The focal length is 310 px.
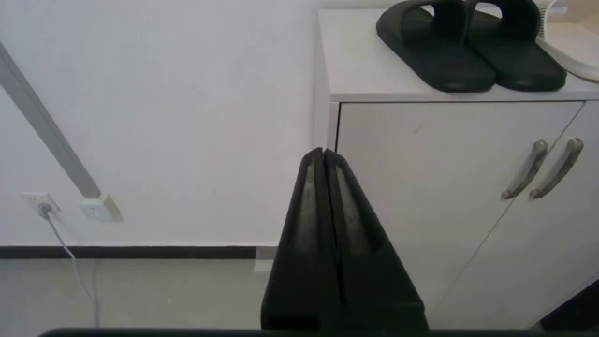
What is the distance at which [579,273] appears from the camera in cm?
46.8

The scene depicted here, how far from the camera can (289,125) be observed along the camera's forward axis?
0.56 meters

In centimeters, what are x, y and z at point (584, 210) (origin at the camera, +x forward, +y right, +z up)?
(36.2, 34.9, -4.7)

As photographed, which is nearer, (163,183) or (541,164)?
(541,164)

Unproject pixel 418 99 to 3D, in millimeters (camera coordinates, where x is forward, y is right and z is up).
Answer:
(248, 100, 59)

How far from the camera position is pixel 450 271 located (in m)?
0.46

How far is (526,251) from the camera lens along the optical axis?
1.398 ft

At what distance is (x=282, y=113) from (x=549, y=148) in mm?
381

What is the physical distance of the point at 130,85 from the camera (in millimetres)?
507

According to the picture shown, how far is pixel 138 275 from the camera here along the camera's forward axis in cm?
82.1

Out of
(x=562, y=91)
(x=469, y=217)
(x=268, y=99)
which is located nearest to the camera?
(x=562, y=91)

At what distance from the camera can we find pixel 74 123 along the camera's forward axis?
0.55 meters

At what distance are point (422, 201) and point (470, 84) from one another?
14.4cm

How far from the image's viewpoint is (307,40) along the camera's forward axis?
1.510 feet

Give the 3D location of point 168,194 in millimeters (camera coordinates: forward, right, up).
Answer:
(683, -289, -50)

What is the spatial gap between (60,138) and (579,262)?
0.90 metres

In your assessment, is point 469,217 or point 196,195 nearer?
point 469,217

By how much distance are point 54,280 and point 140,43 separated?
2.401ft

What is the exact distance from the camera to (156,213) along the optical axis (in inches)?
28.80

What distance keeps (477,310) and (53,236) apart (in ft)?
3.33

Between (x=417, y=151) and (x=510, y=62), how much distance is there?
108 millimetres

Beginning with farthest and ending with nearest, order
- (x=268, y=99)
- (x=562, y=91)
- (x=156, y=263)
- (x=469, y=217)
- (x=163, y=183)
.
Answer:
(x=156, y=263) > (x=163, y=183) > (x=268, y=99) > (x=469, y=217) > (x=562, y=91)
